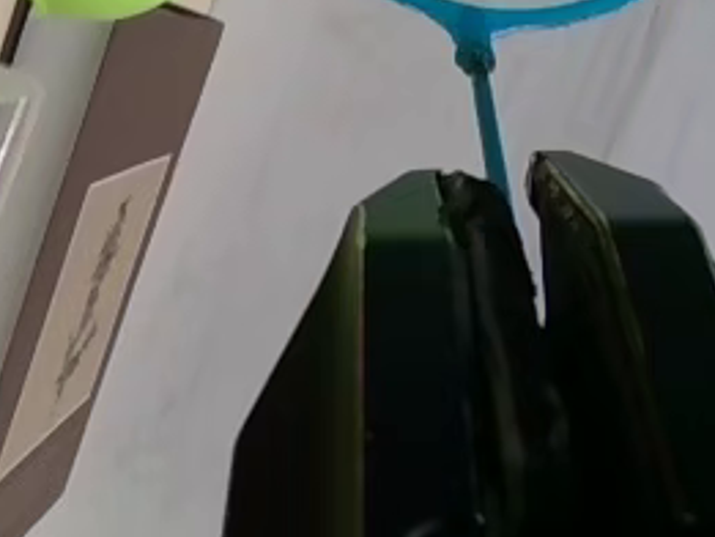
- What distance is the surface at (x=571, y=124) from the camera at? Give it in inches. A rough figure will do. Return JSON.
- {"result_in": 24}
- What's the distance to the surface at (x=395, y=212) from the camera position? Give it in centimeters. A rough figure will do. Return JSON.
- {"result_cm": 8}
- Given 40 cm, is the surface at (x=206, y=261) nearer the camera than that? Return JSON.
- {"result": false}
